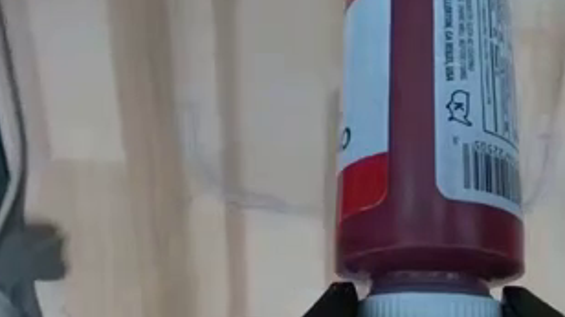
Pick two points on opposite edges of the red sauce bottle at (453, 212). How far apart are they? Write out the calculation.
Physical size ~ 3.2 cm
Opposite edges: (338, 212), (520, 212)
Size in pixels = 520 - 338 = 182 px
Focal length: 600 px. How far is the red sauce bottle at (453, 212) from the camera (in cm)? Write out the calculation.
Depth = focal length * physical size / size in pixels = 600 * 3.2 / 182 = 10.5 cm
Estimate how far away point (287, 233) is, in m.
0.26
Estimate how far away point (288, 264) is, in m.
0.26
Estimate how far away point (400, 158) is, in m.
0.10
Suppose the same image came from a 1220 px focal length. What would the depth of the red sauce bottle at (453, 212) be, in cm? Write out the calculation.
Depth = focal length * physical size / size in pixels = 1220 * 3.2 / 182 = 21.5 cm
